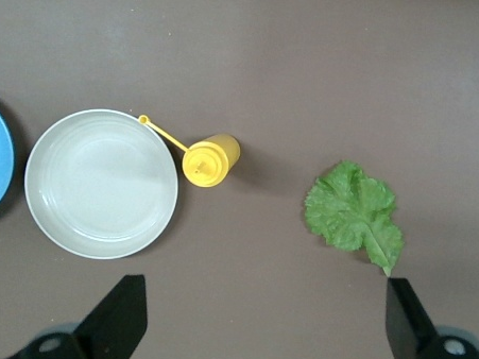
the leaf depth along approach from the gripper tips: 395 mm
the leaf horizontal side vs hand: right
